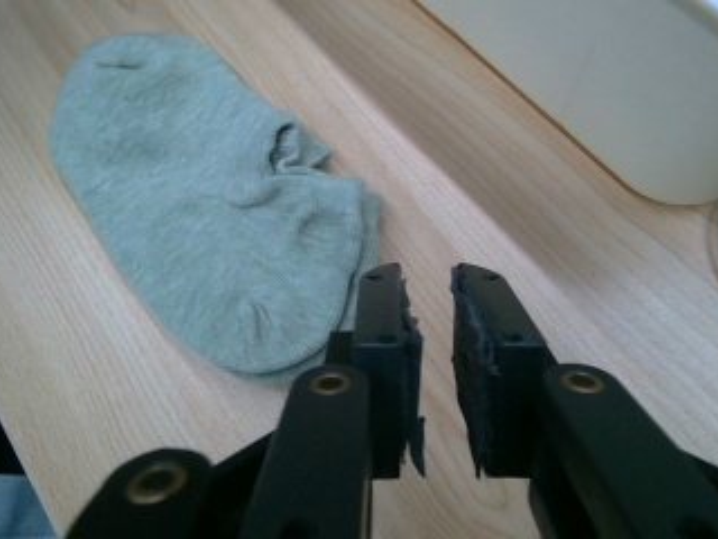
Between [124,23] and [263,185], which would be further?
[124,23]

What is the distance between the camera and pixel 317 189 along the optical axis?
0.174 metres

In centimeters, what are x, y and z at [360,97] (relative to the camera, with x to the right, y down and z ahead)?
(0.1, -6.8, 19.2)

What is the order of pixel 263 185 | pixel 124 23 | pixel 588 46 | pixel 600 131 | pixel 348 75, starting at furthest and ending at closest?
1. pixel 124 23
2. pixel 348 75
3. pixel 263 185
4. pixel 600 131
5. pixel 588 46

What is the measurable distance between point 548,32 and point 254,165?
10.7cm

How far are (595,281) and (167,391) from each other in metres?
0.149

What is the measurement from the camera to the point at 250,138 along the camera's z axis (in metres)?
0.184

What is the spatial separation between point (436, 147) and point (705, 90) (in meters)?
0.088

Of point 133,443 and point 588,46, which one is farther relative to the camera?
point 133,443

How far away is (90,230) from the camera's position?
0.626 feet

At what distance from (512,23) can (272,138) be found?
0.092 m

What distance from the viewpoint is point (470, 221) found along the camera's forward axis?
0.563ft

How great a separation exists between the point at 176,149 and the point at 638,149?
161 millimetres

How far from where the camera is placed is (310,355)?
6.29 inches

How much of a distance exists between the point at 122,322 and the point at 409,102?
0.134 m

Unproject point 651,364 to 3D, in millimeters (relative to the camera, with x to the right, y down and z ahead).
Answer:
(94, 31, 150)

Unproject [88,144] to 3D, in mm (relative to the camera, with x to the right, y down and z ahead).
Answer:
(-100, -46, 187)

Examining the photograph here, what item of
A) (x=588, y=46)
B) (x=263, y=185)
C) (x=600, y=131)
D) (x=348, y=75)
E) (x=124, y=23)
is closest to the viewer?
(x=588, y=46)

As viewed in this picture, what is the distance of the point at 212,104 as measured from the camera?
0.190 metres

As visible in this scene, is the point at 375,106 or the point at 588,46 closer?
the point at 588,46

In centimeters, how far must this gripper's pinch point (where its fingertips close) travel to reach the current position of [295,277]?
6.7

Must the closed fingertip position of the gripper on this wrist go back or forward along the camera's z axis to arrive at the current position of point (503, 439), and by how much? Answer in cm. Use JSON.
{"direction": "back", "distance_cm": 4.4}

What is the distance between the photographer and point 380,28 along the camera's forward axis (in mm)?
200

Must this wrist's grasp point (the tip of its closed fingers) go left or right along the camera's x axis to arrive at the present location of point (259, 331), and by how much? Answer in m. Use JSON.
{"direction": "left", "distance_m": 0.048}

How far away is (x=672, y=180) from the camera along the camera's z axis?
147 mm

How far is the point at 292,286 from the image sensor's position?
16.7 cm

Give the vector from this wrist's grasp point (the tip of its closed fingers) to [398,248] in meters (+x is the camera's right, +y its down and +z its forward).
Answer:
(-0.001, -0.014, 0.060)
